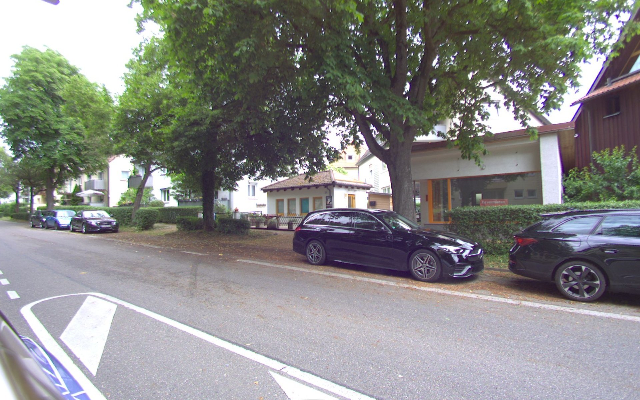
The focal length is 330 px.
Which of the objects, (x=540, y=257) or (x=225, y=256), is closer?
(x=540, y=257)

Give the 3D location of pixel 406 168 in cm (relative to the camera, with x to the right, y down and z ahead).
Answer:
(273, -89, 997)

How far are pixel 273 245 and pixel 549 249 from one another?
949cm

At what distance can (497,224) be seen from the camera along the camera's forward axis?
8397 millimetres

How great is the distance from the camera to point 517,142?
1241cm

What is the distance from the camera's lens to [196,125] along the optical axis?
1246 centimetres

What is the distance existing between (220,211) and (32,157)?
25.1 metres

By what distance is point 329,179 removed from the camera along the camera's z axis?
71.2 ft

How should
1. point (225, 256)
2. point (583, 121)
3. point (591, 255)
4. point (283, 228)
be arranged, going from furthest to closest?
point (283, 228), point (583, 121), point (225, 256), point (591, 255)

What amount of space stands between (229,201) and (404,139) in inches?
821

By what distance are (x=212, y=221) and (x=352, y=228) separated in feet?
36.0

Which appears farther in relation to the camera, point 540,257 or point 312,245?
point 312,245

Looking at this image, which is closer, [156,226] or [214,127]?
[214,127]

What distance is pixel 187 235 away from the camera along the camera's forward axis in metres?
16.8

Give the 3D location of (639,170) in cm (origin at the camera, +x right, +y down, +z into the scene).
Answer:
(1077, -91, 1105)

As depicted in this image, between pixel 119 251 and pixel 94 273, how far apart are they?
4333mm

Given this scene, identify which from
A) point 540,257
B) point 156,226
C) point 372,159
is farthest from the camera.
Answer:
point 372,159

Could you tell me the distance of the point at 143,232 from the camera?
21.2 metres

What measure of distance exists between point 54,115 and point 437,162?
34217 mm

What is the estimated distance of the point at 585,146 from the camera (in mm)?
15614

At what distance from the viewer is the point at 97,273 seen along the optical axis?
24.6 ft

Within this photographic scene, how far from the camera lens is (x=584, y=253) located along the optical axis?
5147mm

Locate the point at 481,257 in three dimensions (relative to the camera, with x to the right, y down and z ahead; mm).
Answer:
(3236, 1115, 6453)
